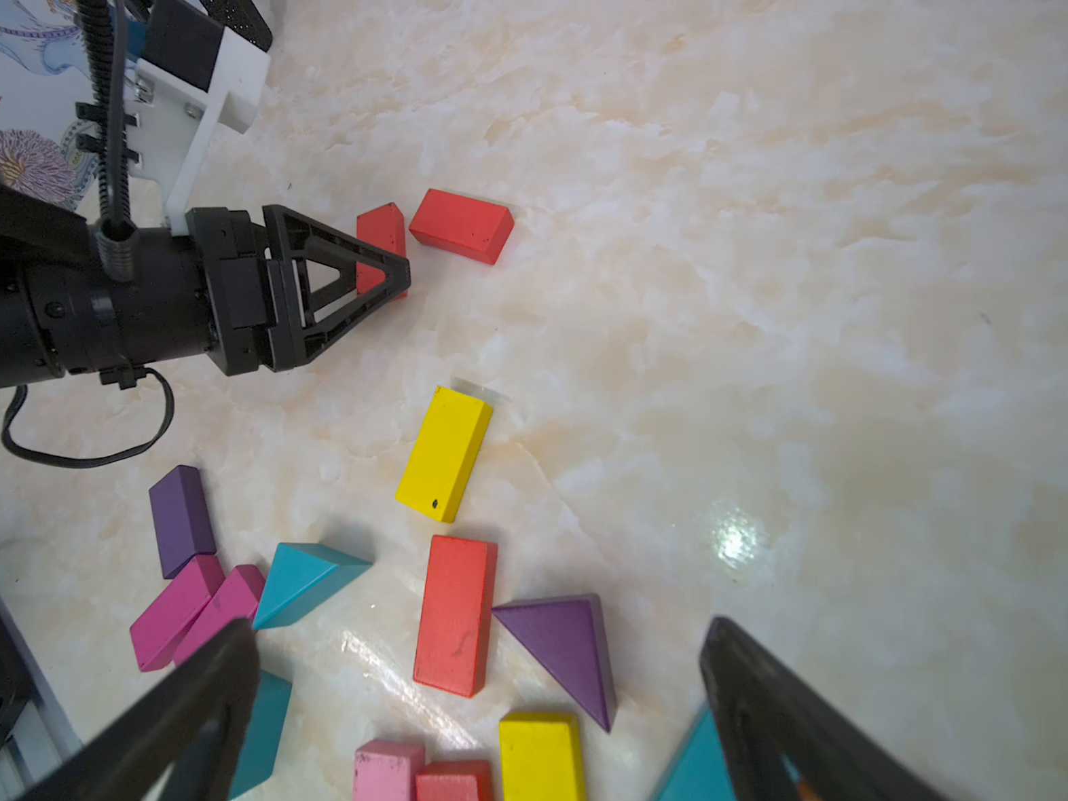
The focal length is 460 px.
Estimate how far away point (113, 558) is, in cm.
31.8
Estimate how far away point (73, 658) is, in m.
0.303
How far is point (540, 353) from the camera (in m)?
0.246
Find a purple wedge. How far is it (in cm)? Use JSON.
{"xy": [560, 643], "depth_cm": 17.3}
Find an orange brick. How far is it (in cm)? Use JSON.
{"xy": [454, 613], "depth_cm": 20.5}
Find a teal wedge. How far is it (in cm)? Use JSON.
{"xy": [299, 578], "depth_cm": 22.7}
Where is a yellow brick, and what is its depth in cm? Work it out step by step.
Pixel: (445, 451)
Endpoints: (415, 444), (473, 466)
Size in pixels = sqrt((473 - 415)^2 + (466 - 444)^2) = 62 px
Physical size ≈ 3.2 cm
Distance = focal length * physical size / size in pixels = 460 * 3.2 / 62 = 23.7 cm
